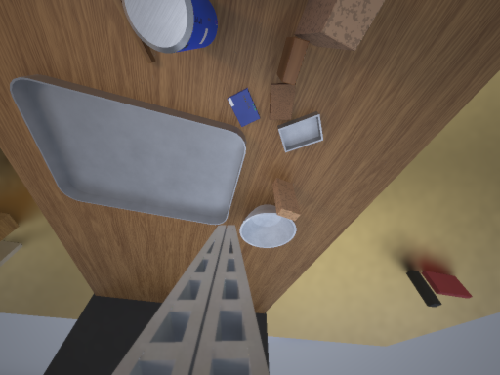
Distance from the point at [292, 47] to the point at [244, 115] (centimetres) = 12.4
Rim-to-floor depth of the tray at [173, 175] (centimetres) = 2.5
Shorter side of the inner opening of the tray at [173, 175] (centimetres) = 24.5
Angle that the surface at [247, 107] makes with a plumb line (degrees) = 90
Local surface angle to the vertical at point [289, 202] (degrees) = 0
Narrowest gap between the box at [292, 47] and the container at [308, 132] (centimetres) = 6.7
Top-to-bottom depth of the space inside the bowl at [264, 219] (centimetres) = 4.6
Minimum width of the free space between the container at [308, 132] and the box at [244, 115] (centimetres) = 3.4
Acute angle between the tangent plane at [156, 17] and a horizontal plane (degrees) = 0
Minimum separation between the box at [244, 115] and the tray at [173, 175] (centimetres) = 0.7
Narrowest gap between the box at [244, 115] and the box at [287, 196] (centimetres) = 13.3
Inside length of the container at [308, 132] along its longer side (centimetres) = 6.4
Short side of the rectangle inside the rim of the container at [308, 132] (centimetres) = 4.2
